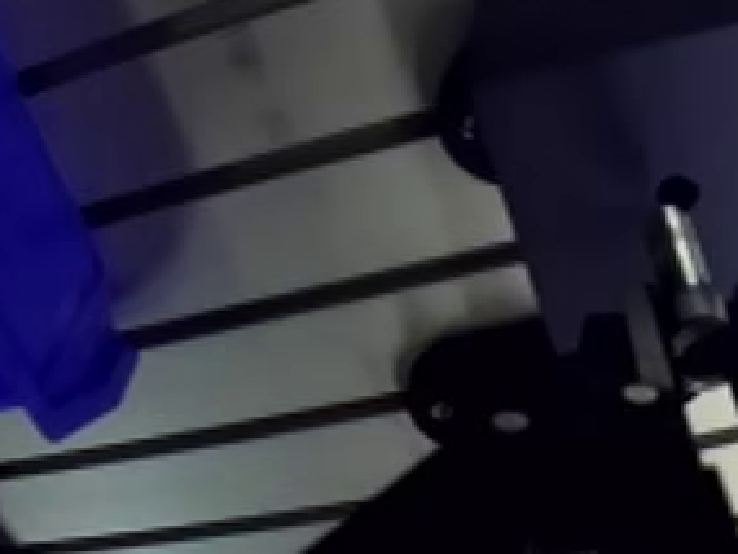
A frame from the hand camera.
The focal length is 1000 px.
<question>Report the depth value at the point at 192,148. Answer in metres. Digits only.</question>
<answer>0.300</answer>
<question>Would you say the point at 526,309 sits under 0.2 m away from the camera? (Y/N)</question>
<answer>N</answer>
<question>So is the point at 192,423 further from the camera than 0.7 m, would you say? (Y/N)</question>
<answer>N</answer>
